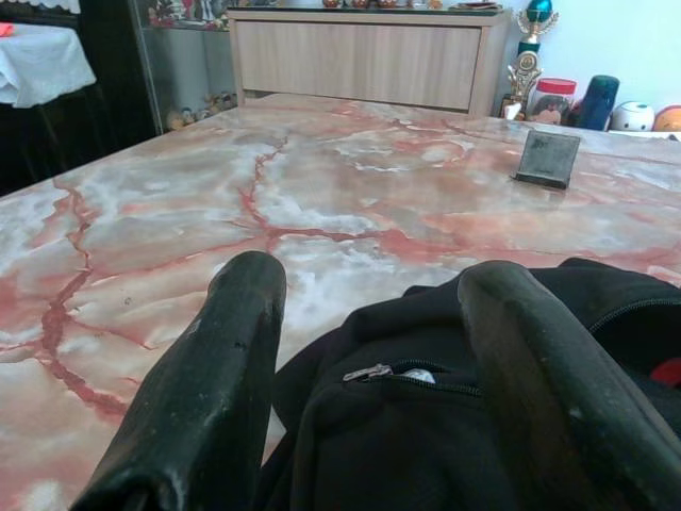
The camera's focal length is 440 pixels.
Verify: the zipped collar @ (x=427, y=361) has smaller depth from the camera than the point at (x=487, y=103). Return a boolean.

True

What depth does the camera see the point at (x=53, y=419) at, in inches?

8.8 inches

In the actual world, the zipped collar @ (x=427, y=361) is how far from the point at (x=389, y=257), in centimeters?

18.2 centimeters

